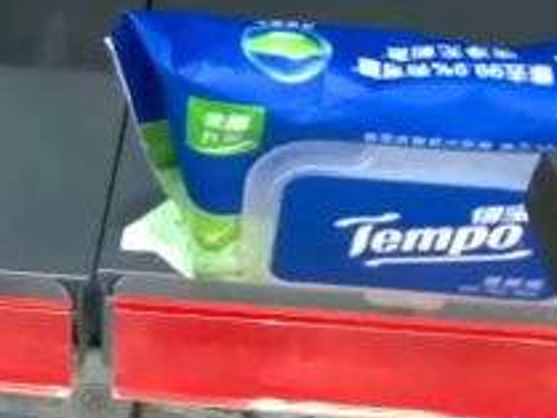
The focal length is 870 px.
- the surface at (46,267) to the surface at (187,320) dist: 6 centimeters
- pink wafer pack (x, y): No pink wafer pack visible
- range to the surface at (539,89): 27 centimeters
